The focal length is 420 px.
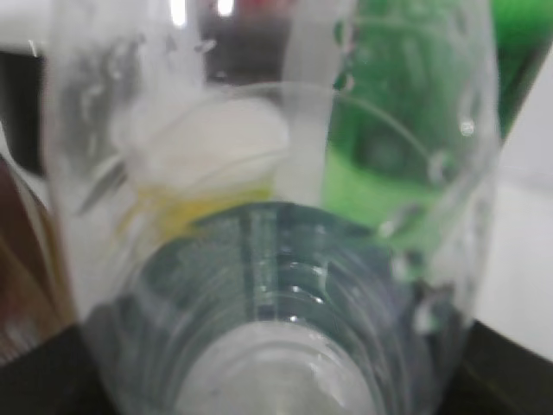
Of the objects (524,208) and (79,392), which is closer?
(79,392)

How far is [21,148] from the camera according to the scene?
22.4 cm

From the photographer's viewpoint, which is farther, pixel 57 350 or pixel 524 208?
pixel 524 208

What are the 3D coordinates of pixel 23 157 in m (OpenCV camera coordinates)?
(-0.133, -0.018, 0.224)

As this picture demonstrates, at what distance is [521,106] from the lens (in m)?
0.27

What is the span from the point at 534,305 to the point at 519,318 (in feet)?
0.04

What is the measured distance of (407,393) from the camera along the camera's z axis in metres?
0.08

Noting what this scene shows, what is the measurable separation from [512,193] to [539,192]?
0.060ft

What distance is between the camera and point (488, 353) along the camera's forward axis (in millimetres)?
70

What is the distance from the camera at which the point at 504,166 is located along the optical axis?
0.918 ft

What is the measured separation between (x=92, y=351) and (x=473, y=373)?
0.200 feet

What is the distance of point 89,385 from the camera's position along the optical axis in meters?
0.06

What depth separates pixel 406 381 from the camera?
0.269ft

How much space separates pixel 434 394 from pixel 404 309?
0.02 meters

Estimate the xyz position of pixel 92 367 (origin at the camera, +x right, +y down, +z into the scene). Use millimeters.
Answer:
(-29, 27, 67)

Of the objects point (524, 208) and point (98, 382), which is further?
point (524, 208)

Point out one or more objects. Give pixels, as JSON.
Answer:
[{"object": "bottle", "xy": [260, 260]}]

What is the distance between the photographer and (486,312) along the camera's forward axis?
7.50 inches
